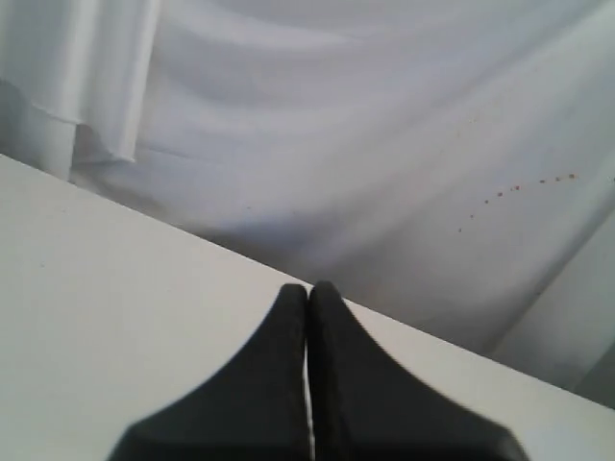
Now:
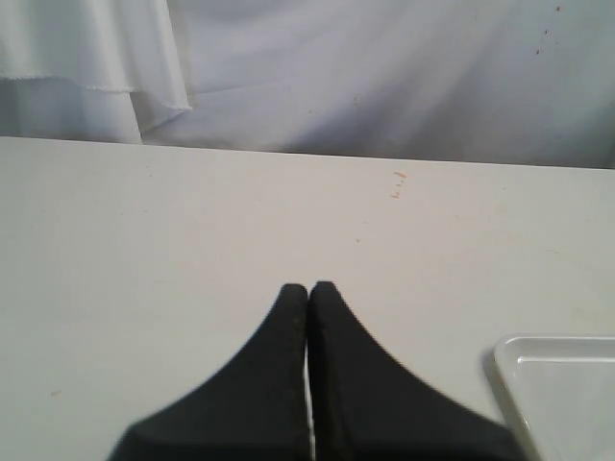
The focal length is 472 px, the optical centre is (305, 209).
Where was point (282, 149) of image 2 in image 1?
[208, 233]
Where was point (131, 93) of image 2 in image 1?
[77, 126]
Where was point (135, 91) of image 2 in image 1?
[83, 125]
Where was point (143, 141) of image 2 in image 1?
[70, 176]
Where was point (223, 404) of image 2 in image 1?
on the gripper
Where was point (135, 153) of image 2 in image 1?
[56, 190]
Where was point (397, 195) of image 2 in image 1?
hidden
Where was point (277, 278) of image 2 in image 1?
[153, 396]
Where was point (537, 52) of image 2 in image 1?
[460, 232]
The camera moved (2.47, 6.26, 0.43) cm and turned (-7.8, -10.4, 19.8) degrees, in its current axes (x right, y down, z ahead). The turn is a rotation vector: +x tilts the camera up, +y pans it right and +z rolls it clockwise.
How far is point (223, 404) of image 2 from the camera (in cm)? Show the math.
Match in image 1: it moves with the camera, so can't triangulate
Estimated depth: about 6.8 cm
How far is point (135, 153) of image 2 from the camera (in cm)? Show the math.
Match in image 1: (56, 190)
Lens distortion: small
With the camera's turn undone = (56, 190) rotated by (7.8, 10.4, -19.8) degrees = (152, 196)
Shift in y = 196 - 153 = 43 px
Pixels from centre = 196 - 209 = -13 px
Depth = (focal length * move down - pixels from centre * move ahead) / shift = (472 * 6.26 - (-13) * 0.43) / 43 = (2954.72 - (-5.59)) / 43 = 2960.31 / 43 = 68.8 cm
